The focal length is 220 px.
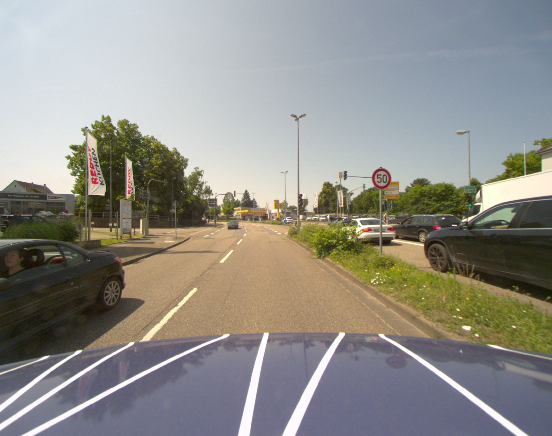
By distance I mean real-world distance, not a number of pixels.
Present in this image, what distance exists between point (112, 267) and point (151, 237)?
16933mm

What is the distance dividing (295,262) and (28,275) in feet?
22.5

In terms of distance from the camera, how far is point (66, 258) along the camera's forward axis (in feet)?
10.5

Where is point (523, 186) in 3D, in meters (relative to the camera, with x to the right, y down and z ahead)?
(11.95, -1.51, 11.42)

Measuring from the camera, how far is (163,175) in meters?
50.3

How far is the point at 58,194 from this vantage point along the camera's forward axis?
186 ft

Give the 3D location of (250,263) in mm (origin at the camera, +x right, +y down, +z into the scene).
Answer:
(-953, 1698, 8271)

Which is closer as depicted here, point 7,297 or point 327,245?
point 7,297

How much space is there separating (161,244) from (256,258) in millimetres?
8069

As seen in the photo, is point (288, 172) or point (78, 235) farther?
point (288, 172)

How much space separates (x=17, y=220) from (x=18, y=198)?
170 ft

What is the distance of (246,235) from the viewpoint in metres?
22.0

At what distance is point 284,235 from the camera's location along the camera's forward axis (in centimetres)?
2091

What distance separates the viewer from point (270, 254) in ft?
33.7

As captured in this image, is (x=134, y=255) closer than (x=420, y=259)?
No

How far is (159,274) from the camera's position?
22.8 ft

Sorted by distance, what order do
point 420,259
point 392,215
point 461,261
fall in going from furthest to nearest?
point 392,215 → point 420,259 → point 461,261

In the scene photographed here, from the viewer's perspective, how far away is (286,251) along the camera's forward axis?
11.0 meters

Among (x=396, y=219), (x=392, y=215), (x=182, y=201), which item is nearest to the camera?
(x=396, y=219)

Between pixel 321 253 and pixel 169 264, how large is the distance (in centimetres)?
574

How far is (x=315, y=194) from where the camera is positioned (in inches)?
2457

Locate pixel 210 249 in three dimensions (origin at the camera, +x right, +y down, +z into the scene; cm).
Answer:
(-369, 176, 1240)

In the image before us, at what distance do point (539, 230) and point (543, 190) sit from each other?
34.0 ft
